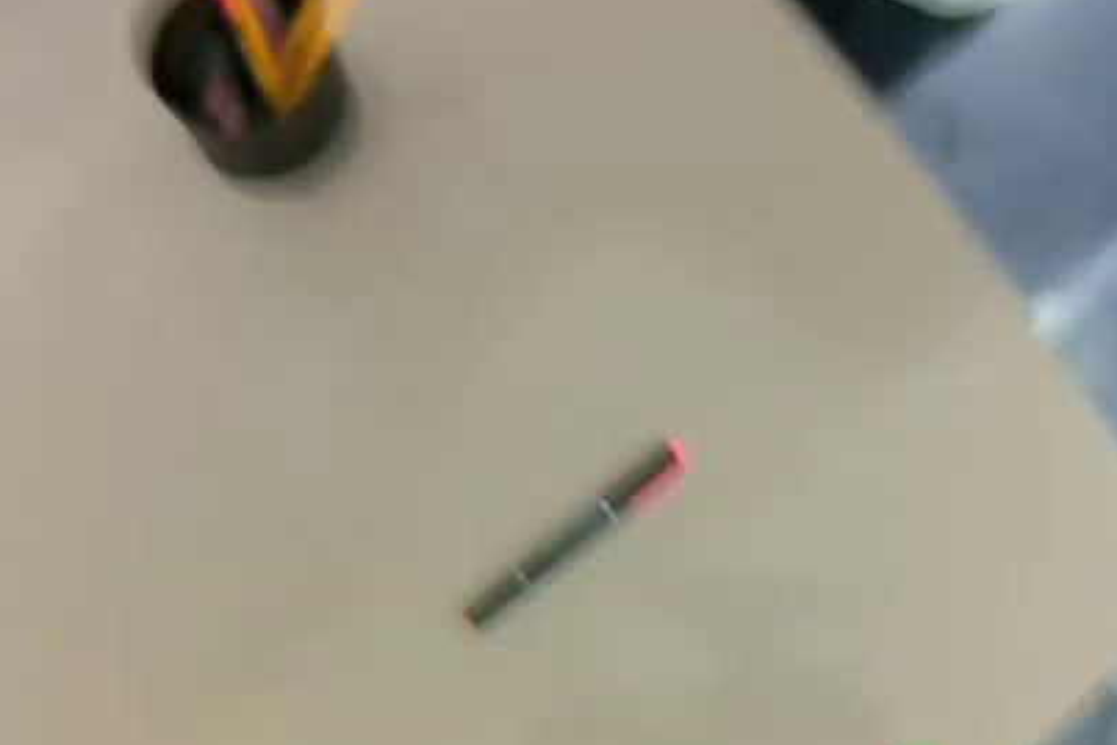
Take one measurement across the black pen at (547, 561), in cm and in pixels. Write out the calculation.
True size ~ 13.4 cm
Opposite edges: (470, 625), (686, 447)
Size in pixels = sqrt((686 - 470)**2 + (625 - 447)**2) = 280 px
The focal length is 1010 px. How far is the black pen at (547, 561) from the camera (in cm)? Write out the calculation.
Depth = focal length * true size / size in pixels = 1010 * 13.4 / 280 = 48.3 cm
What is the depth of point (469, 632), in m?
0.480
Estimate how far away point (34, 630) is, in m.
0.455
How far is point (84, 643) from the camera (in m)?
0.458
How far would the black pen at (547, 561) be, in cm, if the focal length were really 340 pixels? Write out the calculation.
Depth = focal length * true size / size in pixels = 340 * 13.4 / 280 = 16.3 cm
